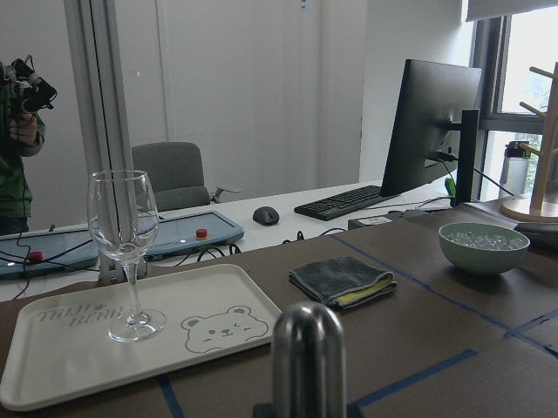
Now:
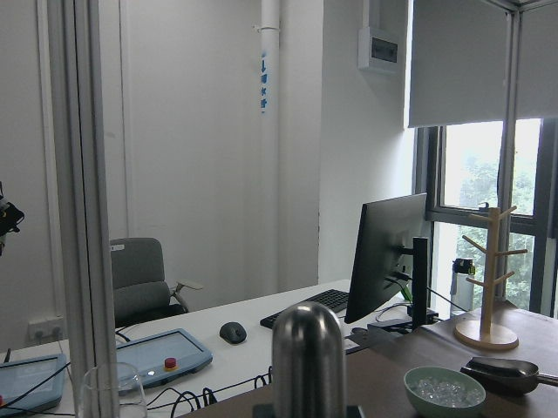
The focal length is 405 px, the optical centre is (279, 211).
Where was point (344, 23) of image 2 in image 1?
out of view
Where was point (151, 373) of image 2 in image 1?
[182, 241]
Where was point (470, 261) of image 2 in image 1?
[526, 143]
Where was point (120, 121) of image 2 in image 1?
[154, 21]
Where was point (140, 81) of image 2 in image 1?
out of view
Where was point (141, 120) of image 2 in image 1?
[175, 20]
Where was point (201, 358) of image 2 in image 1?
[232, 232]
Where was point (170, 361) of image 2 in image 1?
[201, 231]
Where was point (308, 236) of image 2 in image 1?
[349, 143]
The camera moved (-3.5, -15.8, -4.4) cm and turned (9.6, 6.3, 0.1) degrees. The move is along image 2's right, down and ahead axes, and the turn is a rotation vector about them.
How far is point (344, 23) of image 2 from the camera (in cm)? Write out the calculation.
Same point in image 1: out of view, so can't triangulate
Depth ≈ 252.3 cm
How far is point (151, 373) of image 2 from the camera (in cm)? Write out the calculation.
Same point in image 1: (182, 241)
Lens distortion: small
Without the rotation = (182, 241) rotated by (-9.6, -6.3, -0.1) degrees = (130, 313)
Disparity in y = 313 − 373 = -60 px
Pixels from centre = 313 − 211 = 102 px
Depth = (focal length × move down − pixels from centre × move ahead) ÷ disparity = (405 × (-15.8) − 102 × (-4.4)) ÷ (-60) = (-6399 − (-448.8)) ÷ (-60) = -5950.2 ÷ (-60) = 99.2 cm
